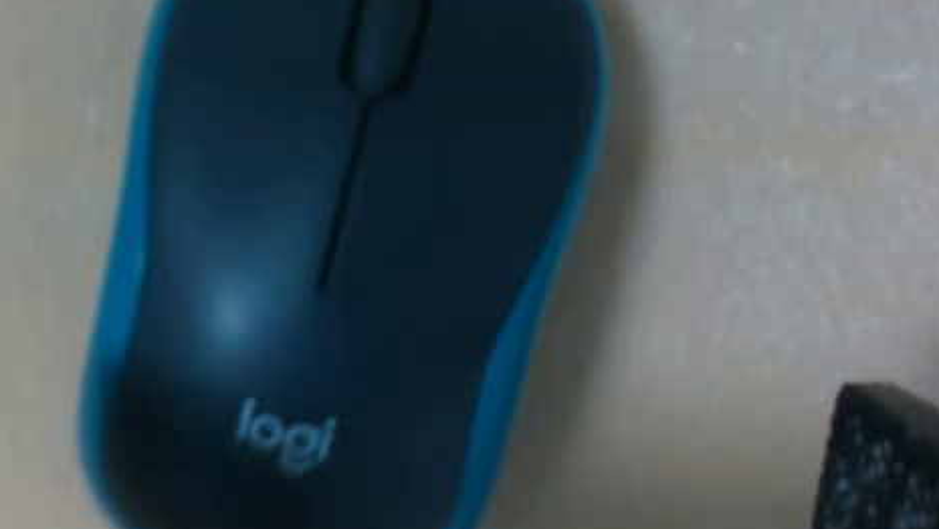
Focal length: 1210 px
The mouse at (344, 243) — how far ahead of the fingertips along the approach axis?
3.5 cm
